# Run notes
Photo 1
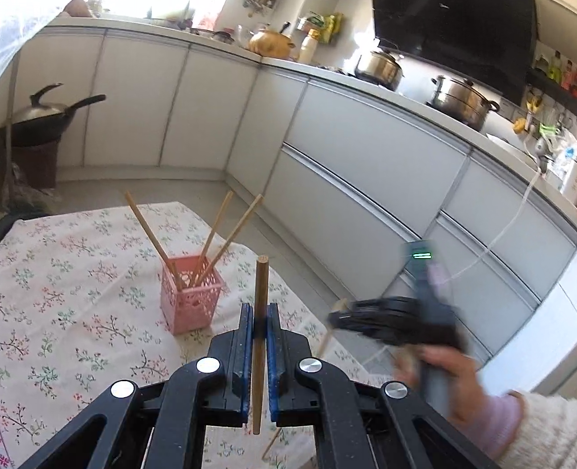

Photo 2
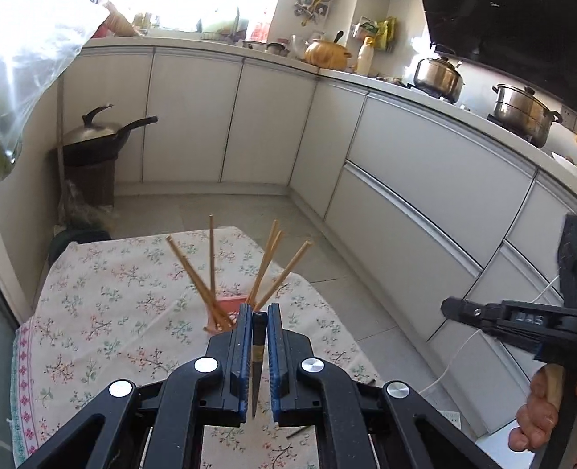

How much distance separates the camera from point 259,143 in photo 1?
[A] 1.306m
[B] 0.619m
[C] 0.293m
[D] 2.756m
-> A
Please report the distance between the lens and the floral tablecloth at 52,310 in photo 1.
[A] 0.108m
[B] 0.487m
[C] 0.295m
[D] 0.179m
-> C
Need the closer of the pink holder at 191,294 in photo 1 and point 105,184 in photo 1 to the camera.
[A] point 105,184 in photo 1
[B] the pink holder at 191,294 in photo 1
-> B
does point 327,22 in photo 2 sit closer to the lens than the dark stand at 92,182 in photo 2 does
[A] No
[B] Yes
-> A
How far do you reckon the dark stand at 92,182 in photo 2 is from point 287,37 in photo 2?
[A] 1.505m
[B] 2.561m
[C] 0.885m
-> A
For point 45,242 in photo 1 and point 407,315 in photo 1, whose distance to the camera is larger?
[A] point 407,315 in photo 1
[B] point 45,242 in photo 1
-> B
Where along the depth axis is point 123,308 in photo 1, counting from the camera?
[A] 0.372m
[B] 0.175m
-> A
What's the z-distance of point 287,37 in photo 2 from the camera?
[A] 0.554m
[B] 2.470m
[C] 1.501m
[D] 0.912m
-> C
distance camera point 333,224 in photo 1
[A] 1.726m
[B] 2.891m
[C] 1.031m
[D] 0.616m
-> C
